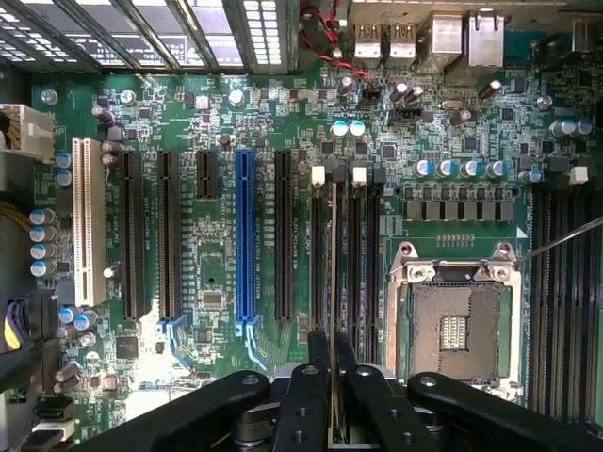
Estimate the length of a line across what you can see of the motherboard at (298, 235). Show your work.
Real size: about 27.0 cm
Opposite edges: (38, 257), (533, 216)
Apparent size = sqrt((533 - 38)^2 + (257 - 216)^2) = 497 px
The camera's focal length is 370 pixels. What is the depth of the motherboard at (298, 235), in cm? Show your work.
Depth = focal length * real size / apparent size = 370 * 27.0 / 497 = 20.1 cm
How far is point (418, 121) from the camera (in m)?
0.20
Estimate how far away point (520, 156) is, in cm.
20.5
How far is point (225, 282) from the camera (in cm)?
20.5
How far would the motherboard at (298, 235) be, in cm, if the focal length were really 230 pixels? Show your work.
Depth = focal length * real size / apparent size = 230 * 27.0 / 497 = 12.5 cm
